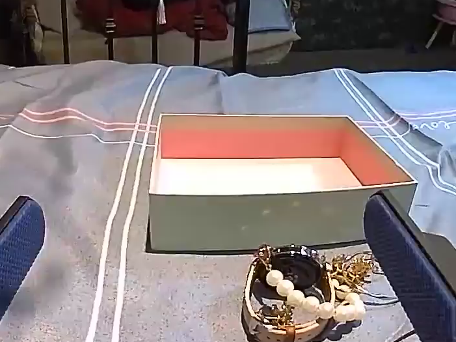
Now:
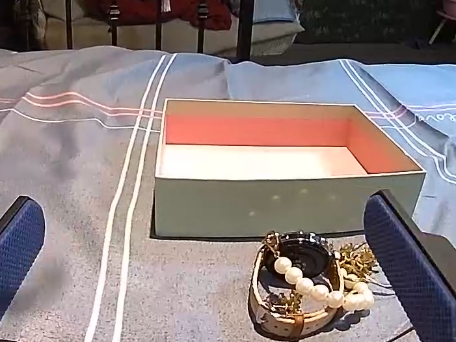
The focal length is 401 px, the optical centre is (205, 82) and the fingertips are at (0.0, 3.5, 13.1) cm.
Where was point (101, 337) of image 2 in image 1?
out of view
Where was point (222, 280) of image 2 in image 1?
[216, 293]
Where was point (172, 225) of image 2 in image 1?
[167, 239]
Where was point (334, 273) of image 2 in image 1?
[325, 285]
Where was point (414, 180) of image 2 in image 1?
[407, 190]
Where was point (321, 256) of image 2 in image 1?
[312, 268]
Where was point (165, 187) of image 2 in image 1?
[160, 202]
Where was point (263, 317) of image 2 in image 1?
[256, 328]
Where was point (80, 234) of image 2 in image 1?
[78, 249]
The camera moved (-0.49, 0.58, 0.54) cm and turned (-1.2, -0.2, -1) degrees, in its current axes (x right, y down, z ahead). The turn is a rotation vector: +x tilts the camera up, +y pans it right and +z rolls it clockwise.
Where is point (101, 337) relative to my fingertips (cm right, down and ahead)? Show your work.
Same point in image 1: out of view, so can't triangulate
Estimated depth ~ 16.6 cm
Right of the camera ~ -5.2 cm
Down from the camera ~ 12.7 cm
Offset = (right, down, depth) - fingertips = (-5.2, 12.7, 16.6) - (0.0, 3.5, 13.1) = (-5.2, 9.2, 3.5) cm
Would the fingertips close on that exact spot? no
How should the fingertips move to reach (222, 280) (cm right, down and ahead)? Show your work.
Same point in image 1: (216, 293)
Lens distortion: too large to triangulate
Estimated depth ~ 22.3 cm
Right of the camera ~ 1.0 cm
Down from the camera ~ 12.1 cm
Offset = (right, down, depth) - fingertips = (1.0, 12.1, 22.3) - (0.0, 3.5, 13.1) = (1.0, 8.6, 9.2) cm
Would the fingertips close on that exact spot? no
